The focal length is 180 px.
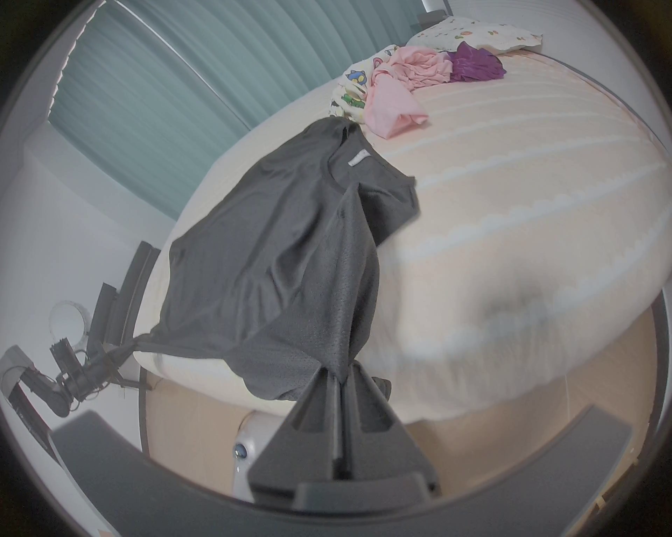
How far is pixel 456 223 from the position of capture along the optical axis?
13.3cm

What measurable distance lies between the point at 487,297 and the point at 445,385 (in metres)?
0.07

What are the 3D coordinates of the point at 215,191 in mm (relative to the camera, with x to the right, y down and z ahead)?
(-453, -292, 570)

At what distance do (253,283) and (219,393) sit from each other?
158 millimetres

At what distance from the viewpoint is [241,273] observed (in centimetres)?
22.9

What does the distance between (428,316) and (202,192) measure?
41.63 inches

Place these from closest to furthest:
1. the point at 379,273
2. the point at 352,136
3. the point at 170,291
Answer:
the point at 379,273 → the point at 352,136 → the point at 170,291

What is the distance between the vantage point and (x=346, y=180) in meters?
0.21

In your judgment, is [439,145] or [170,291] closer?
[439,145]

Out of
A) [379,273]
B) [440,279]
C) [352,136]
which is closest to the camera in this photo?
[440,279]

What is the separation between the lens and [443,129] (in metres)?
0.19

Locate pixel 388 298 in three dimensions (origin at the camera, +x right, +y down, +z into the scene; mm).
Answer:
(40, 22, 134)

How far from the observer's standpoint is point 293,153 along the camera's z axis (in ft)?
1.02

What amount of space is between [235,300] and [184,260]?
337 mm

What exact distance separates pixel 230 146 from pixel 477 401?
2.06 metres

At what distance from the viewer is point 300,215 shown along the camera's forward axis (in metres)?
0.22

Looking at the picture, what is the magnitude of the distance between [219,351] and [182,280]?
28.7 centimetres

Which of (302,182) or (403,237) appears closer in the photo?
(403,237)

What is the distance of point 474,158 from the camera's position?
0.486 ft

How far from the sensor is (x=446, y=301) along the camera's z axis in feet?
0.38

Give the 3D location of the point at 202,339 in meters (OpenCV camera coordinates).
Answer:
(-0.193, 0.103, 0.215)

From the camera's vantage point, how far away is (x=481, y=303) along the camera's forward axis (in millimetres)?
103

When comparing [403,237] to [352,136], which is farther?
[352,136]
